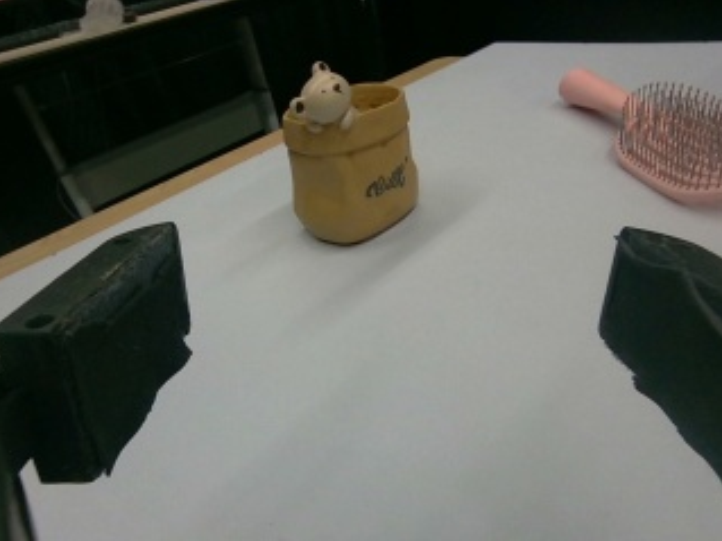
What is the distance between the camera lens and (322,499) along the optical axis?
6.84 inches

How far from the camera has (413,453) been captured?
18.2cm

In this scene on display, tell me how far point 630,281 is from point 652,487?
10.8 centimetres

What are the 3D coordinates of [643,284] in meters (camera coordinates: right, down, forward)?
(0.048, 0.002, 0.083)

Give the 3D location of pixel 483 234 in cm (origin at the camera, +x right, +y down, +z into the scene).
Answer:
(7.3, -2.2, 29.5)

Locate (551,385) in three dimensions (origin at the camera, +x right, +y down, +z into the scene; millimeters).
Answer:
(76, 46, 196)

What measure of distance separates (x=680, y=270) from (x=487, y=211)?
24.4 cm

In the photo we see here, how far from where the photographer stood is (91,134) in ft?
5.14

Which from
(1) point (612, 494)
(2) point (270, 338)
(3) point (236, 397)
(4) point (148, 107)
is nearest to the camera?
(1) point (612, 494)

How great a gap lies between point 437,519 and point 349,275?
15.0cm

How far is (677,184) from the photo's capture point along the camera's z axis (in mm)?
288

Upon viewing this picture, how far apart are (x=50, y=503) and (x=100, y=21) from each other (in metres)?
1.26

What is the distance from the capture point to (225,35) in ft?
5.77

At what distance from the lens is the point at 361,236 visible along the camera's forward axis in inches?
11.97

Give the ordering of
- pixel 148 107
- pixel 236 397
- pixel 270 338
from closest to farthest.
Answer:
pixel 236 397 < pixel 270 338 < pixel 148 107

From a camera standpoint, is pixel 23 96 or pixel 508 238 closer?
pixel 508 238

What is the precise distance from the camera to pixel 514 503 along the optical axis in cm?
16.0

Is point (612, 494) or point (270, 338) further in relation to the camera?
point (270, 338)

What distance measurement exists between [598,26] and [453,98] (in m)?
0.80

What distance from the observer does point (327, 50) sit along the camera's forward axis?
7.960ft

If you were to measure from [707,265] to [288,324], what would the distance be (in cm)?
20.6

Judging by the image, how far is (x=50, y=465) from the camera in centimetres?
7.1

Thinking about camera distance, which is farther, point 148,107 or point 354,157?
point 148,107
